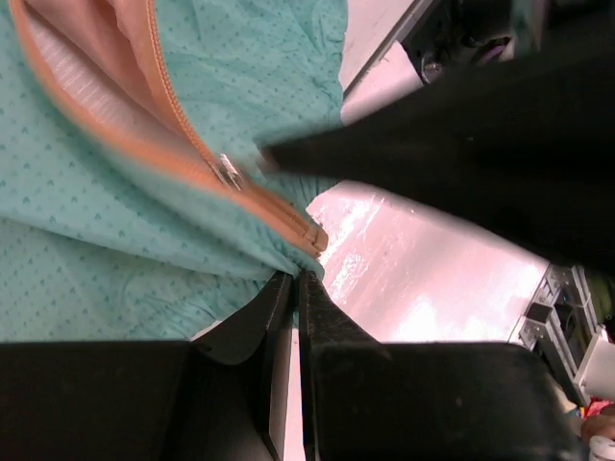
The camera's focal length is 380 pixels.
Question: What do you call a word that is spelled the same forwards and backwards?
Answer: A palindrome

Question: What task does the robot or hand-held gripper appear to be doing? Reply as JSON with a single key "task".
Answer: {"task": "handling a zippered fabric item, likely to open or close its zip"}

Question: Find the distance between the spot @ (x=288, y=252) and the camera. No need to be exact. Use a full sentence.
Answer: Seen from the camera, the spot @ (x=288, y=252) lies at a depth of 143 millimeters.

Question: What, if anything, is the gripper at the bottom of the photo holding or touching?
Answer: It is pinching a bit of teal dotted fabric near the end of an orange zip.

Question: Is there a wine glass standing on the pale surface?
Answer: No, there is no wine glass on the pale surface.

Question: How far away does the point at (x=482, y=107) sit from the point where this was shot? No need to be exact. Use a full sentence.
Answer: Along the camera's viewing axis, the point at (x=482, y=107) is 77 millimeters out.

